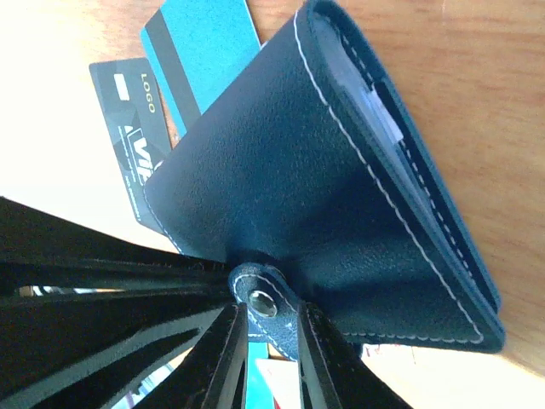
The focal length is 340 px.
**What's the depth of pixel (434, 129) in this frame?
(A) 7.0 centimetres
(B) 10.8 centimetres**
A

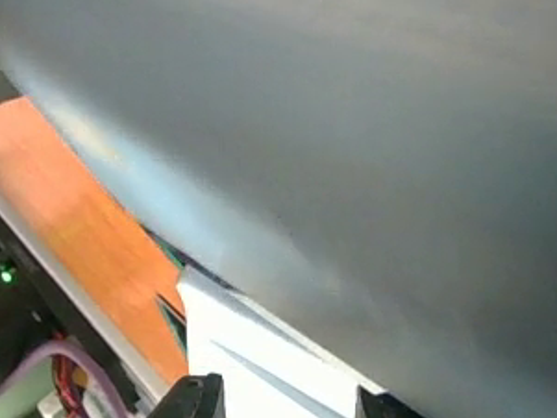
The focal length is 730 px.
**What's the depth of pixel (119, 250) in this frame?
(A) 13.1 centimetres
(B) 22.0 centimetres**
B

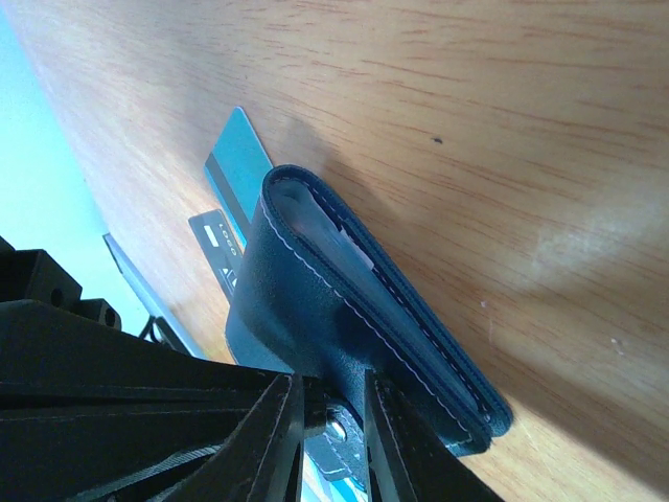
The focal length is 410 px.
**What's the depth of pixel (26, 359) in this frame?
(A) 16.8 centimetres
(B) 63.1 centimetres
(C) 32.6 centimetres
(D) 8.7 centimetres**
D

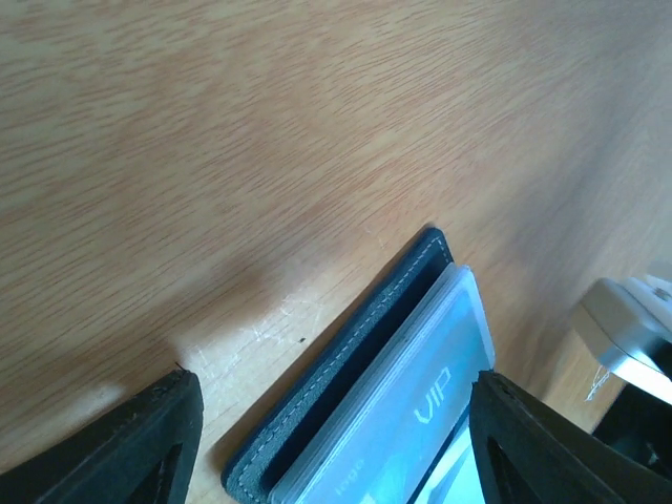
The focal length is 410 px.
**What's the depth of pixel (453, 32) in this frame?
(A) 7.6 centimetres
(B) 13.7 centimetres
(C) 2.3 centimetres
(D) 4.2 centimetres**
B

